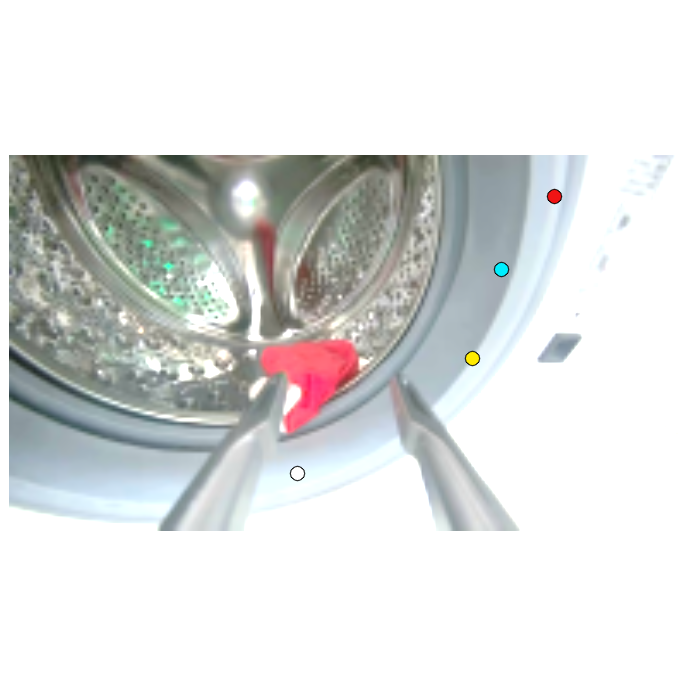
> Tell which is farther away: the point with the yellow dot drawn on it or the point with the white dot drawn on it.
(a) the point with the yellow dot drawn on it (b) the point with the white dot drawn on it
b
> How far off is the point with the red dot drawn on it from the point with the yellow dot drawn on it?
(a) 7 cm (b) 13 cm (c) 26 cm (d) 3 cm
a
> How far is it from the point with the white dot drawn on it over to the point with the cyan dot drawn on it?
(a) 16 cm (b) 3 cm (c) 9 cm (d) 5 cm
a
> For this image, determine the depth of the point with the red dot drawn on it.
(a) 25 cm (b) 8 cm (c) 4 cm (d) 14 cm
b
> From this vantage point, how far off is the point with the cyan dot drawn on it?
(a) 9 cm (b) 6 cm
a
